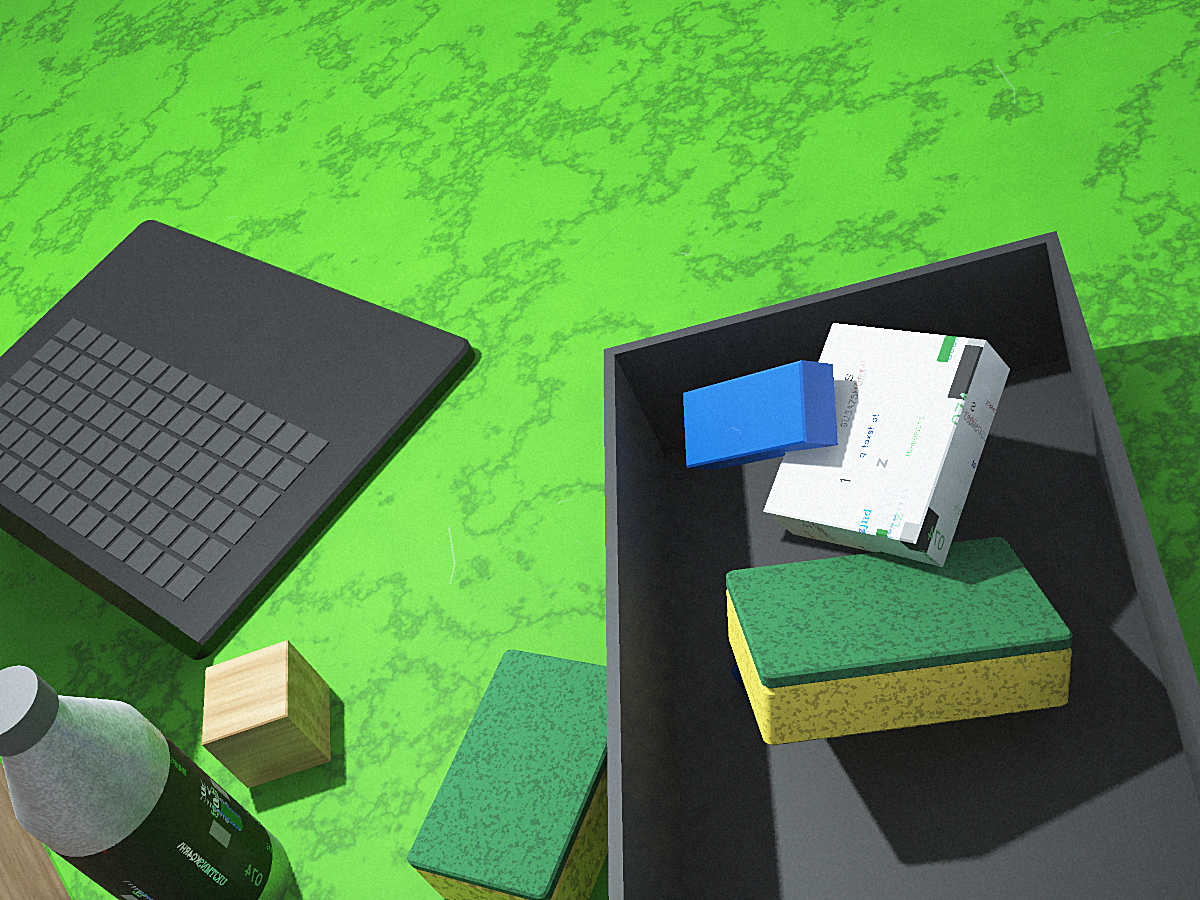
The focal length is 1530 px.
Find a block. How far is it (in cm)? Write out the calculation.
Position in the image: (761, 416)
Edges: (751, 374), (768, 458)
Span in pixels = sqrt((768 - 751)**2 + (458 - 374)**2) = 86 px
Real span ~ 3.5 cm
Distance from the camera = focal length * real span / span in pixels = 1530 * 3.5 / 86 = 62.3 cm
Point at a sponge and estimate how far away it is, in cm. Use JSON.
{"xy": [524, 788], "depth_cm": 60.0}
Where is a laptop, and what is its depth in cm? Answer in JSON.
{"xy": [202, 425], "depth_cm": 85.3}
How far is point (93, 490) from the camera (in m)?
0.850
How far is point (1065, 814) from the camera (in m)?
0.551
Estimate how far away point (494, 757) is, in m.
0.614
